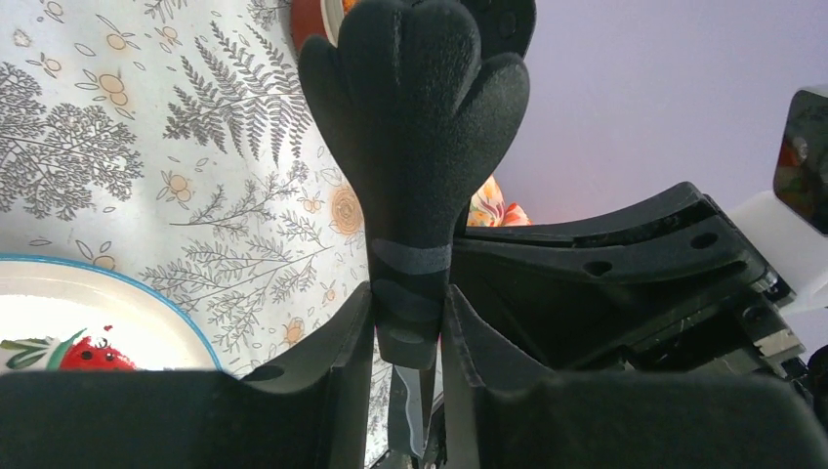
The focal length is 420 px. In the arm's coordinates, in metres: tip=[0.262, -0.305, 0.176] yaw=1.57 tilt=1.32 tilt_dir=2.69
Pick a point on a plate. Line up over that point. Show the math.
Plate: at (87, 319)
Spot straight below the gripper: (176, 298)
Error right in the image ~ -0.034 m
Error up in the image ~ -0.011 m
Image right, in the arm's axes = (cos(yaw), sin(yaw)) = (cos(1.57), sin(1.57)) = (0.001, 1.000)
Image up, in the arm's axes = (-sin(yaw), cos(yaw)) = (-1.000, 0.001)
Move = error right * image right + error up * image up = -0.034 * (0.001, 1.000) + (-0.011) * (-1.000, 0.001) = (0.011, -0.034) m
Goal = tip + move = (0.262, -0.305) + (0.011, -0.034) = (0.273, -0.339) m
Distance to move = sqrt(0.011**2 + (-0.034)**2) = 0.036 m
Already lined up (within 0.02 m)? 0.036 >= 0.02, so no
